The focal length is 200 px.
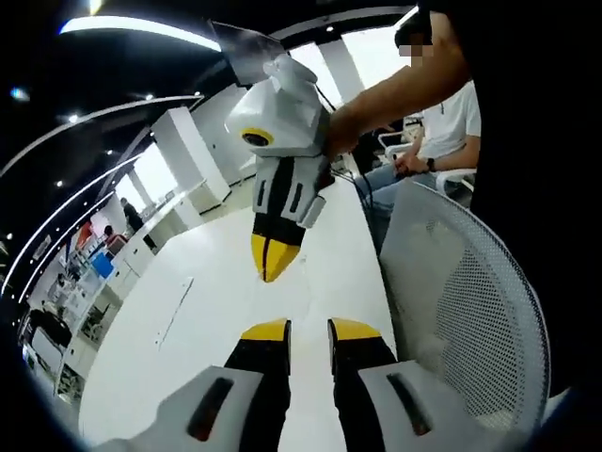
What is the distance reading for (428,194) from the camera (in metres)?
0.250

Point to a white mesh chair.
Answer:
(469, 302)

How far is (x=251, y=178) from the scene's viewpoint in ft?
15.946

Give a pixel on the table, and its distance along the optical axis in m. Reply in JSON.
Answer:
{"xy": [208, 312], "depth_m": 0.439}

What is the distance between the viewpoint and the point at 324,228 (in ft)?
1.806

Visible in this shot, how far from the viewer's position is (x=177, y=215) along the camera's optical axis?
2.670 meters

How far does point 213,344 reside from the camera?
0.349 meters

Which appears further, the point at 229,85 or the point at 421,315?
the point at 229,85

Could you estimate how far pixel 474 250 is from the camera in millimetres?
167

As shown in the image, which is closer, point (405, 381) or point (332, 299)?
point (405, 381)

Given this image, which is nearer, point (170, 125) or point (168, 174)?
point (170, 125)

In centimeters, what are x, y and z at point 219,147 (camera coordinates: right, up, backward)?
(-223.6, 205.0, -452.0)

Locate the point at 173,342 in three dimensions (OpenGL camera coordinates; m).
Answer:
(-0.355, -0.309, -0.378)

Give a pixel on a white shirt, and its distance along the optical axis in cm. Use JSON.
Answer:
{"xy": [452, 121], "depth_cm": 67.4}

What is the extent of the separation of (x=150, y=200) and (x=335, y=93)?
5.794 metres

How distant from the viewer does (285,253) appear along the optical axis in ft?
0.647

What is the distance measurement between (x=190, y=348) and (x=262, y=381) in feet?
1.502

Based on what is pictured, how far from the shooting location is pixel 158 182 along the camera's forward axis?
4299mm

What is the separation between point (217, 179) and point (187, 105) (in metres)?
2.238

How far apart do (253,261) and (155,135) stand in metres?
4.860
